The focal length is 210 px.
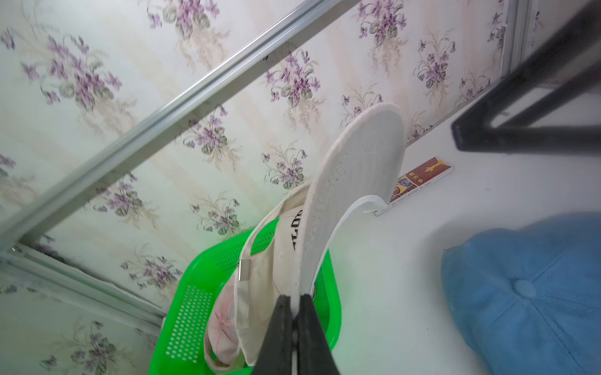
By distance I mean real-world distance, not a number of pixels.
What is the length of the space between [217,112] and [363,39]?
352mm

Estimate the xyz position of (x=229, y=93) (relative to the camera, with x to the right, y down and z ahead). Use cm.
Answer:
(-13.8, -17.8, 43.7)

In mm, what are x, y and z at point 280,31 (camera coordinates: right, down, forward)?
(-29, -258, 377)

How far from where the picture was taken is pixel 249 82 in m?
0.438

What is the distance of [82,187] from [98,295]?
0.287m

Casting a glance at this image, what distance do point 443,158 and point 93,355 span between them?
0.886m

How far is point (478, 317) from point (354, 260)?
22.3cm

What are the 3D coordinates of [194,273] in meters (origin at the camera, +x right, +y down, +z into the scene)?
(-0.252, 0.204, 0.520)

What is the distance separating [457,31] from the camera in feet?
1.696

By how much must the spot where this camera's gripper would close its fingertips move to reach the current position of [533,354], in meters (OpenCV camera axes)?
(0.217, 0.095, 0.098)

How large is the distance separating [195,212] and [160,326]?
362 mm

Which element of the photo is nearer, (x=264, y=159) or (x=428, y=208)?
(x=428, y=208)

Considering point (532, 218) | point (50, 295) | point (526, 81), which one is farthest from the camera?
point (50, 295)

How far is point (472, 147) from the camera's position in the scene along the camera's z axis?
100 millimetres

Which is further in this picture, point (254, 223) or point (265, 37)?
point (254, 223)

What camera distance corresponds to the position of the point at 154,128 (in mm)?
378

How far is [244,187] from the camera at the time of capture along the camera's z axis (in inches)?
21.09

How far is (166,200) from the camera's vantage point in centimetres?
49.5

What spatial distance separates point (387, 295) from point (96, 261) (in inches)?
25.88

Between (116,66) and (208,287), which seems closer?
(116,66)

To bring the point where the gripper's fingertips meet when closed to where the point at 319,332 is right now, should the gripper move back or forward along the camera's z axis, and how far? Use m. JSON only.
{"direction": "back", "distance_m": 0.025}

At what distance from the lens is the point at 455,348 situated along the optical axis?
11.22 inches

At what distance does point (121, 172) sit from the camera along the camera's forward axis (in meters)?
0.442

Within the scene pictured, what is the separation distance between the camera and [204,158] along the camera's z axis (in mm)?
479

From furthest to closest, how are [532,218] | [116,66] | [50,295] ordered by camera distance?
1. [50,295]
2. [116,66]
3. [532,218]

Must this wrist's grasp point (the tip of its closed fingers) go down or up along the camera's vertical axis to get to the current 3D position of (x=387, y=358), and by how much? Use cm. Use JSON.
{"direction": "down", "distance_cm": 19.0}

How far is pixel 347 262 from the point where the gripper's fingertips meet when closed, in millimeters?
374
